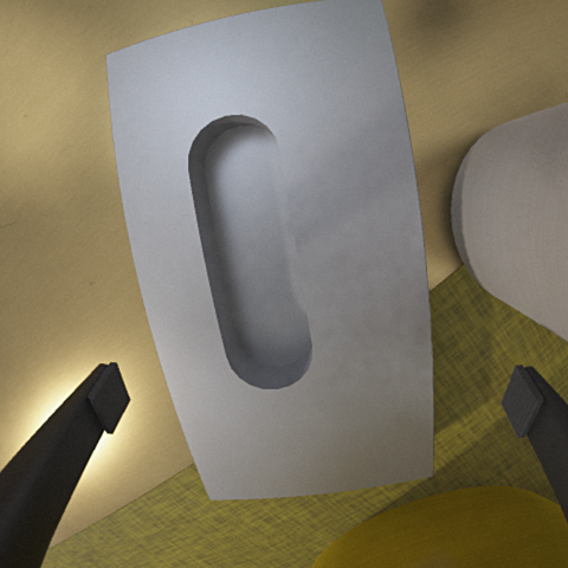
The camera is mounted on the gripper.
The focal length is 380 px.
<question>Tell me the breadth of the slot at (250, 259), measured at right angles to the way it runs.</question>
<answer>2.8 cm</answer>
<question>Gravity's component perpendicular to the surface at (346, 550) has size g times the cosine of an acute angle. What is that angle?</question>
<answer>69°</answer>
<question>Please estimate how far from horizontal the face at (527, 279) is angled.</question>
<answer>90°</answer>
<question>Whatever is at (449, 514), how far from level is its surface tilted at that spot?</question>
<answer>70°</answer>
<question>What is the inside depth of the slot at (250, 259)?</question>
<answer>1.8 cm</answer>
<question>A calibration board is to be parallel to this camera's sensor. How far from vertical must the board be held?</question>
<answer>76°</answer>
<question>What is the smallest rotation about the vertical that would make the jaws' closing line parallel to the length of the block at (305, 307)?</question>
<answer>81°</answer>
